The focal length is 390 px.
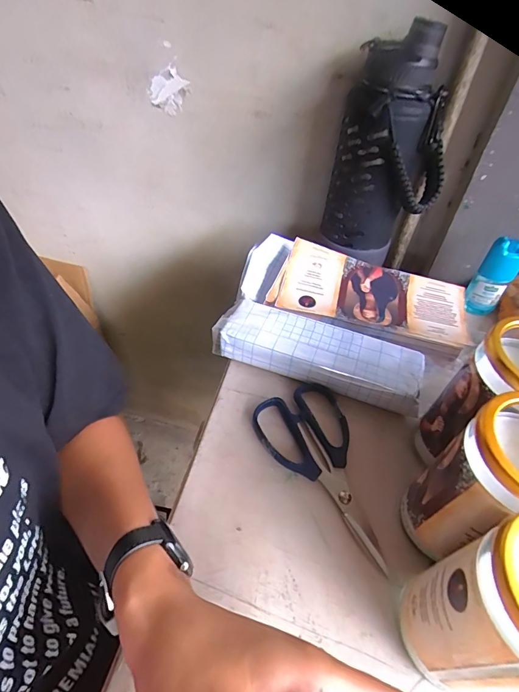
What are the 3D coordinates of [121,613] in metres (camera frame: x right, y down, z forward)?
(-0.067, 0.130, 0.187)

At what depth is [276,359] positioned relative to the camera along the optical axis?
0.381m

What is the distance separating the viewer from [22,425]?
23.7 cm

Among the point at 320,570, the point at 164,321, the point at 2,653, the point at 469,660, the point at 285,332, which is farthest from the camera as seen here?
the point at 164,321

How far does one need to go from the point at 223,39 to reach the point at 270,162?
0.495 ft

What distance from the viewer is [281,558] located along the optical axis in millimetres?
292

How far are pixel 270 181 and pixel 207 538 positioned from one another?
48.3 centimetres

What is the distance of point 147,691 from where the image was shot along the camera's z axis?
159 millimetres

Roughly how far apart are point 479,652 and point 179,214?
0.621m

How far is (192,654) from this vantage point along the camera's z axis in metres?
0.161

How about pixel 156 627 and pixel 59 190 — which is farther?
pixel 59 190

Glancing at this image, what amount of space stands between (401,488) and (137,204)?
576 mm

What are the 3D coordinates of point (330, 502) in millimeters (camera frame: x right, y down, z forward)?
(59, 129, 319)

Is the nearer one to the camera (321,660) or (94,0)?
(321,660)

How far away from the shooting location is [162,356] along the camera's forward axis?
880 millimetres

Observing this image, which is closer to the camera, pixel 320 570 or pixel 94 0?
pixel 320 570

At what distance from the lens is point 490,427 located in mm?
216

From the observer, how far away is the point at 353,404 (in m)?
0.381

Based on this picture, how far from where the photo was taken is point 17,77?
549 mm

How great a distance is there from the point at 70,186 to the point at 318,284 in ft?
1.565

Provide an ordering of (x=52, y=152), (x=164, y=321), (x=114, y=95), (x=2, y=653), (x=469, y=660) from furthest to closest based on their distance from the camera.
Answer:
(x=164, y=321)
(x=52, y=152)
(x=114, y=95)
(x=2, y=653)
(x=469, y=660)

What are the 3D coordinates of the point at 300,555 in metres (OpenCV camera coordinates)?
(0.031, 0.160, 0.295)

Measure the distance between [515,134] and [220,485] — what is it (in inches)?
18.60
